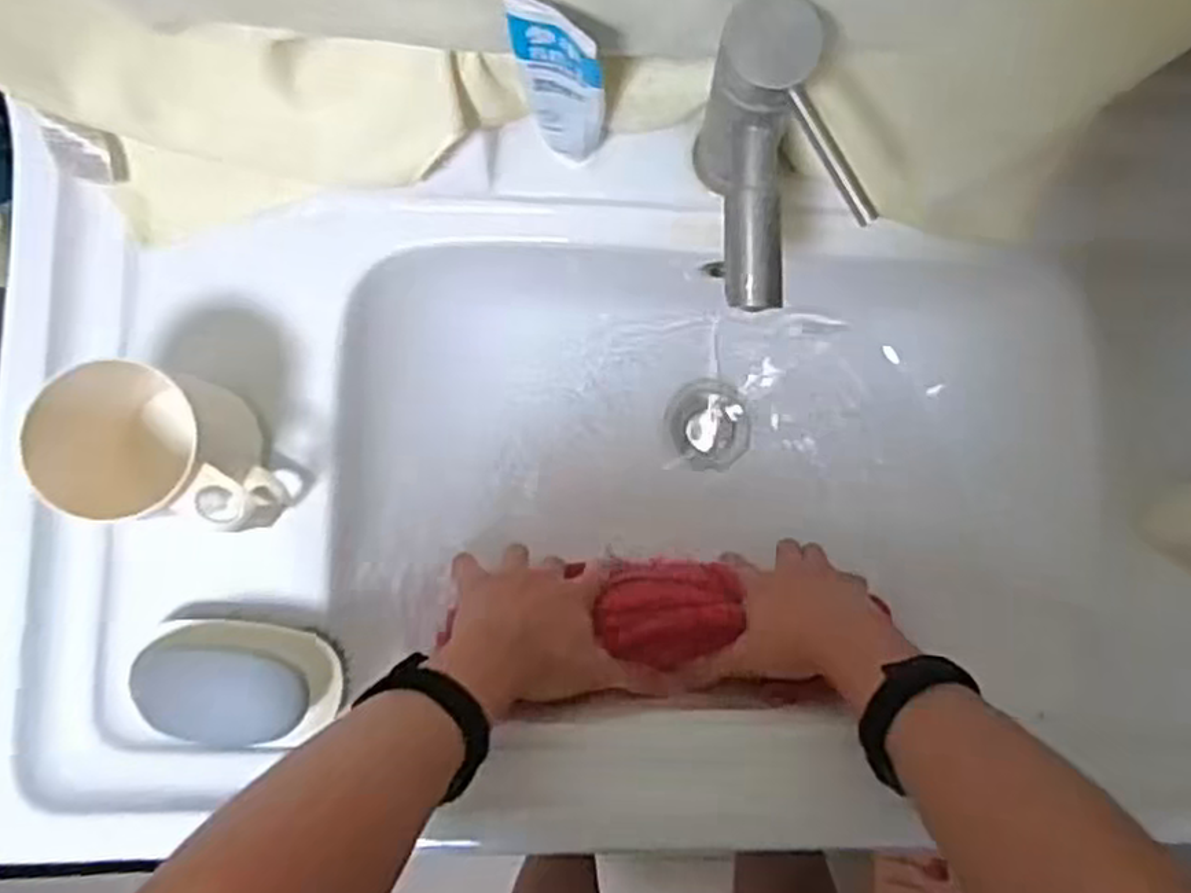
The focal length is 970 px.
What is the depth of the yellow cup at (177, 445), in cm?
52.6
